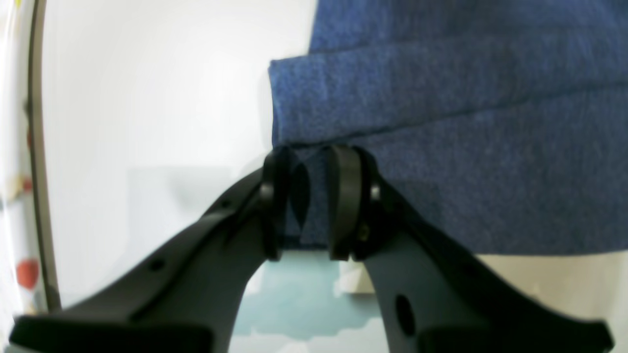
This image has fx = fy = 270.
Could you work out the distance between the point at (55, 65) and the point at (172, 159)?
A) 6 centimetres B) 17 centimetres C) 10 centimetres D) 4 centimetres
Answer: A
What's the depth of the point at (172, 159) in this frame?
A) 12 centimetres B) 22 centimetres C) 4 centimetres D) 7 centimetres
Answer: A
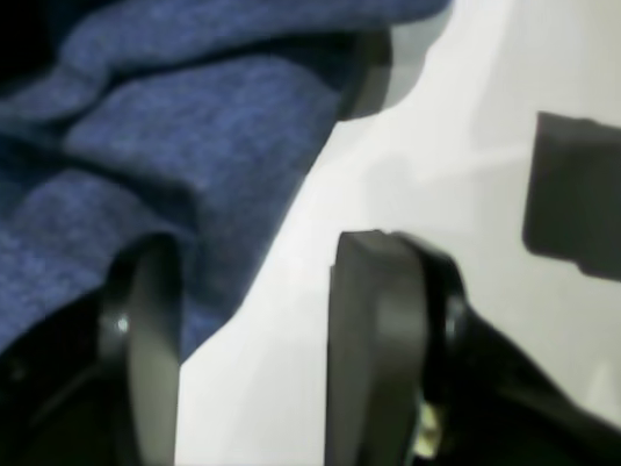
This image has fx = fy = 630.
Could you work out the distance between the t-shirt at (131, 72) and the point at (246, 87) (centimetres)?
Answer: 2 centimetres
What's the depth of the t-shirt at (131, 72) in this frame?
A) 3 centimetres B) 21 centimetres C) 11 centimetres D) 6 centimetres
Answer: C
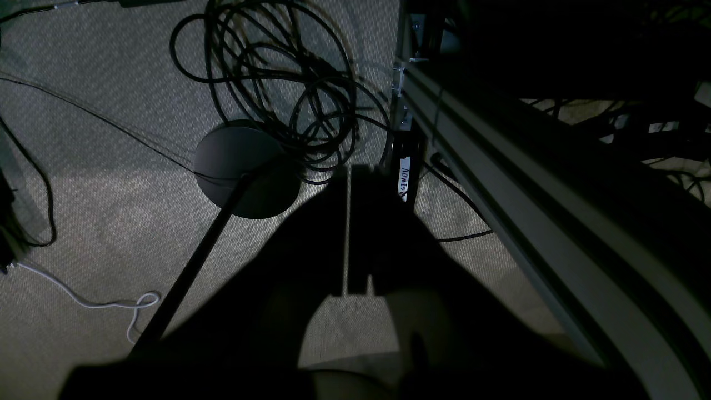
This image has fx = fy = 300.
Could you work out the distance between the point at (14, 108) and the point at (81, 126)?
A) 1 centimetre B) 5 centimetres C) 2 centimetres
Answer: B
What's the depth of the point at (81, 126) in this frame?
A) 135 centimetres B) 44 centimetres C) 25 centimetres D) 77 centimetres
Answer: C
